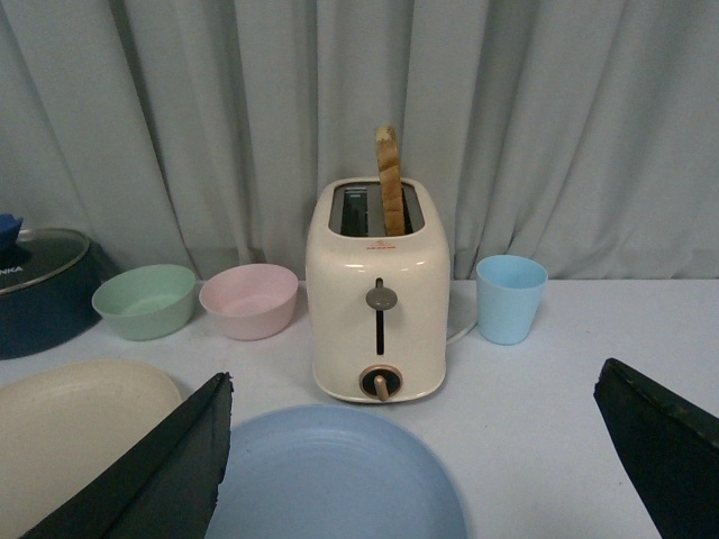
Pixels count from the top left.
Which is the more distant of the spot at pixel (690,168) and the spot at pixel (416,224)? spot at pixel (690,168)
Tell me the distance from the camera to the spot at pixel (308,128). Give it in cm. Number only. 49.8
Estimate the distance that separates the spot at pixel (609,130) and the spot at pixel (690,168). Give it in cm. Number only. 11.5
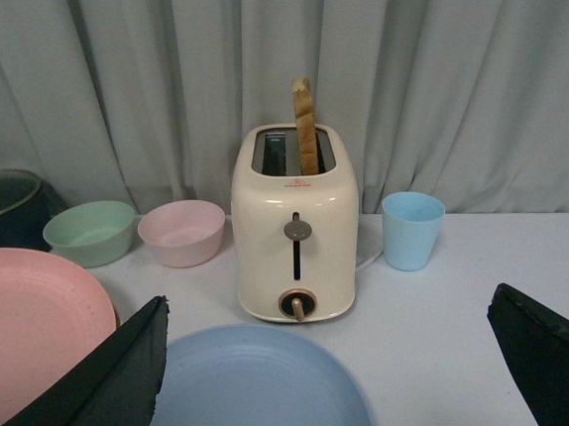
Which is the more distant of the spot at pixel (557,8) and the spot at pixel (45,395)? spot at pixel (557,8)
Tell me the distance from the camera to the spot at pixel (277,21). Give it in cm. Number only. 45.6
Estimate the distance that separates the spot at pixel (45,395) and the spot at pixel (557,8). Give it in cm. Number only. 58.5
